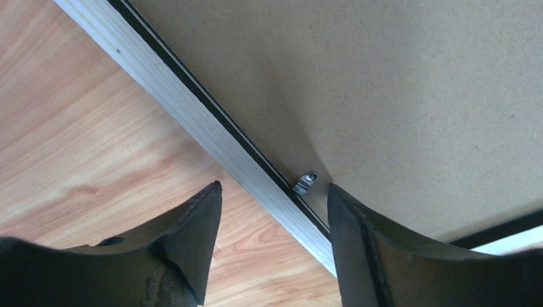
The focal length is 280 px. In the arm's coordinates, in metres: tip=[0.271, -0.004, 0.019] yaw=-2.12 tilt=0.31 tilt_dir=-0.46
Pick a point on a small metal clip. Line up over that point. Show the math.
Small metal clip: pixel (308, 179)
Going straight down, the gripper lands at: (274, 188)
Error right in the image ≈ 0.019 m
Error up in the image ≈ 0.003 m
Image right, in the arm's axes = (cos(yaw), sin(yaw)) = (cos(-2.12), sin(-2.12)) = (-0.522, -0.853)
Image up, in the arm's axes = (-sin(yaw), cos(yaw)) = (0.853, -0.522)
Move = error right × image right + error up × image up = 0.019 × (-0.522, -0.853) + 0.003 × (0.853, -0.522) = (-0.007, -0.018) m
New position = tip + move = (0.271, -0.004) + (-0.007, -0.018) = (0.264, -0.022) m
Length of the move = √((-0.007)² + (-0.018)²) = 0.019 m
Lined up already (within 0.02 m)? 0.019 < 0.02, so yes
